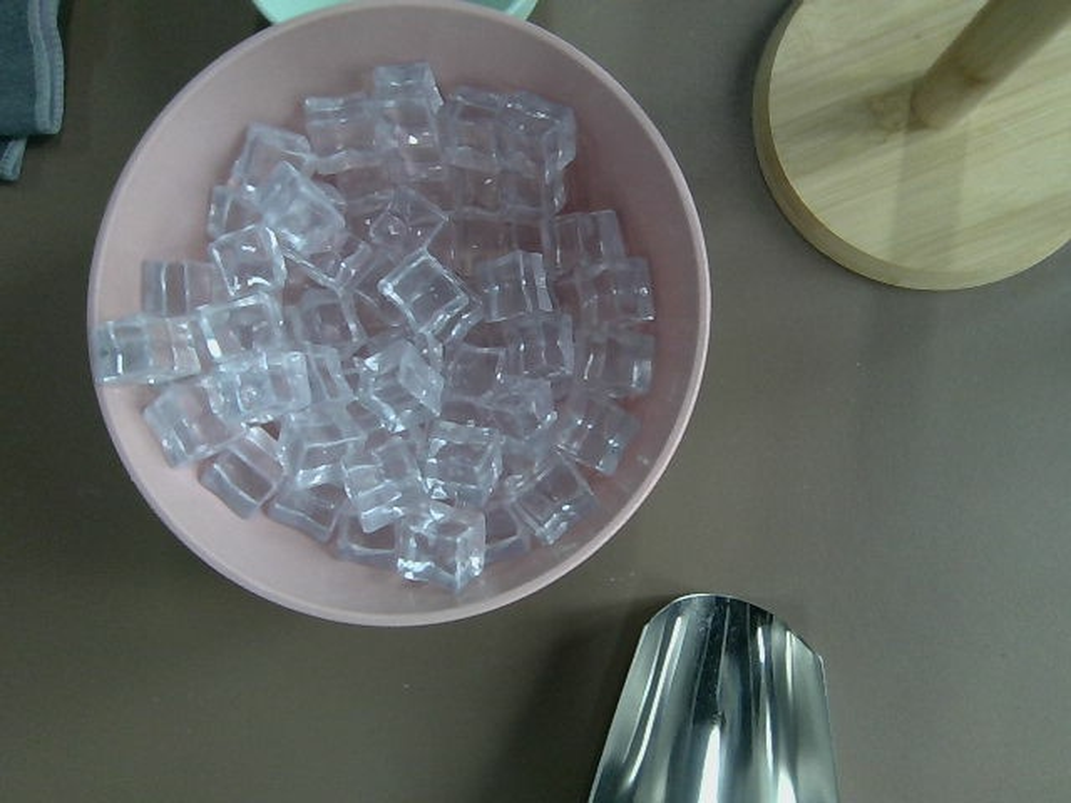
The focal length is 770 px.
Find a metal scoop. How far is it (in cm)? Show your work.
Pixel: (723, 711)
Edges: (621, 698), (825, 698)
Size in pixels = 825 - 621 = 204 px
Physical size ≈ 8.3 cm
Depth = focal length × physical size / size in pixels = 770 × 8.3 / 204 = 31.3 cm
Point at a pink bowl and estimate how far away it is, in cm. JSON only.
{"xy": [318, 54], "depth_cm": 26.8}
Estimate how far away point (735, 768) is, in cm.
29.9
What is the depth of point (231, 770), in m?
0.341
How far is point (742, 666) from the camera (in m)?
0.309
